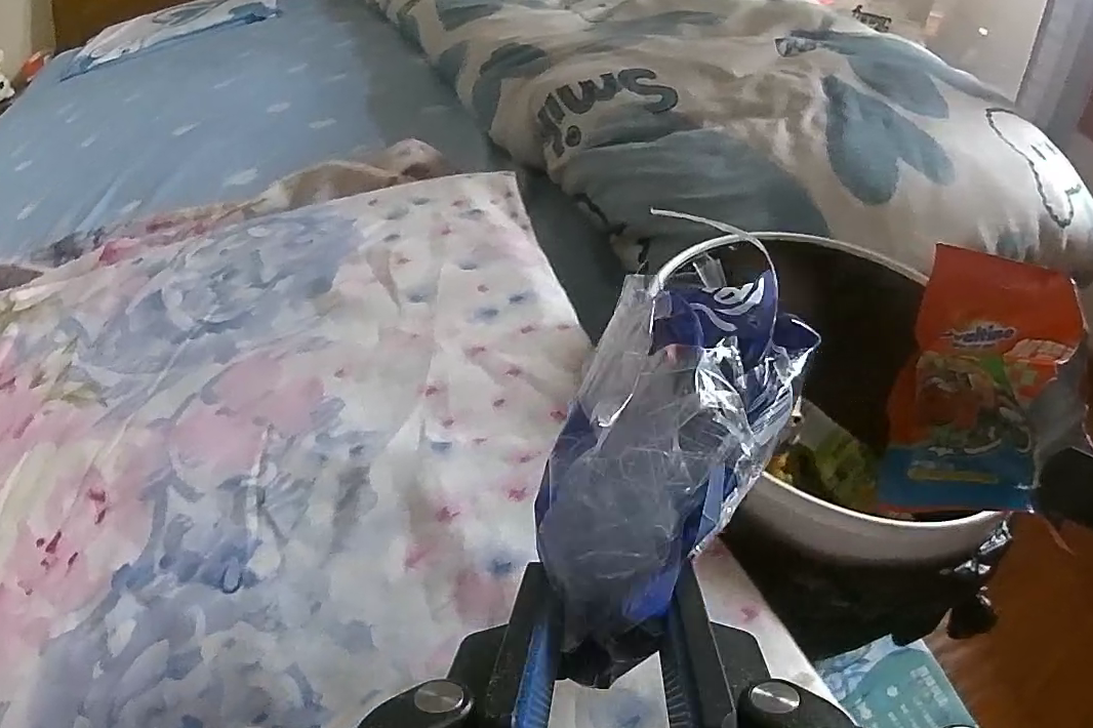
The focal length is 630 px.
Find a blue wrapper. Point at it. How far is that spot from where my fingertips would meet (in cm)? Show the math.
Where the fingertips would meet: pixel (601, 584), depth: about 13.1 cm
Blue wrapper: pixel (675, 454), depth: about 10.7 cm
Ahead = object depth - fingertip depth = 10.7 - 13.1 = -2.4 cm
Right of the fingertips: about 1.3 cm
Down from the fingertips: about -2.9 cm
Distance = sqrt(ahead^2 + right^2 + down^2) = sqrt((-2.4)^2 + 1.3^2 + (-2.9)^2) = 4.0 cm
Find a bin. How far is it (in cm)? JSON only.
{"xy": [836, 518], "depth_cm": 20.7}
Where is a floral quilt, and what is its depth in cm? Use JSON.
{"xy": [121, 464], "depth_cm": 21.6}
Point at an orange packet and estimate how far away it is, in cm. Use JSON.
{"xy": [982, 382], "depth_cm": 15.4}
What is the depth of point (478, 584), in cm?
19.8
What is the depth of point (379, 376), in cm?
26.4
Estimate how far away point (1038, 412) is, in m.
0.14
